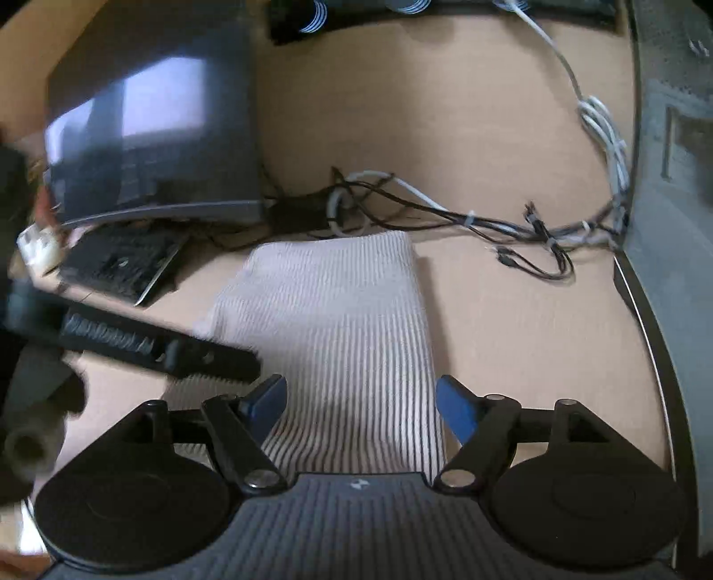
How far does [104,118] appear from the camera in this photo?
321 mm

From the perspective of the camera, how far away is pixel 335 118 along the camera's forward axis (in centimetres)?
41.2

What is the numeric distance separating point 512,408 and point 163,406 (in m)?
0.099

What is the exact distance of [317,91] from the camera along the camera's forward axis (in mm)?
396

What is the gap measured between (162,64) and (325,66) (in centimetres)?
21.9

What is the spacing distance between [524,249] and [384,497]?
1.235ft

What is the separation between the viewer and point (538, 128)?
0.321 meters

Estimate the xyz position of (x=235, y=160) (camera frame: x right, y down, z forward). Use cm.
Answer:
(-11.6, -12.8, 27.4)

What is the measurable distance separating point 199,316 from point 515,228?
38.6 cm

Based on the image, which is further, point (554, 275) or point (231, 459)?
point (554, 275)

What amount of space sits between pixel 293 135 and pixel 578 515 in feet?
1.698

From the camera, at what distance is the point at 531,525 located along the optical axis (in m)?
0.041

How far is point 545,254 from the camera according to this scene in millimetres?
352

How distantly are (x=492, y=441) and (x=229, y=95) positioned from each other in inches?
12.30

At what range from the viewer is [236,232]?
1.635ft

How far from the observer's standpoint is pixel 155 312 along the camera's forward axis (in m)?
0.349

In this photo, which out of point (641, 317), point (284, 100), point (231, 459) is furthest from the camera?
point (284, 100)

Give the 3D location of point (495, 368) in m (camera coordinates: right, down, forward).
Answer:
(0.100, 0.051, 0.231)

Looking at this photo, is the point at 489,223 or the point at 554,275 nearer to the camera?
the point at 554,275

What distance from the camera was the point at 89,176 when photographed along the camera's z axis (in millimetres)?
402

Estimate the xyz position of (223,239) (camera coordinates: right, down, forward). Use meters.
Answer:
(-0.214, -0.094, 0.484)

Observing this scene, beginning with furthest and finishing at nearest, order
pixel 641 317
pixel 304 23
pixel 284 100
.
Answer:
1. pixel 284 100
2. pixel 304 23
3. pixel 641 317

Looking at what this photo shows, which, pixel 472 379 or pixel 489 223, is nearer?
pixel 472 379
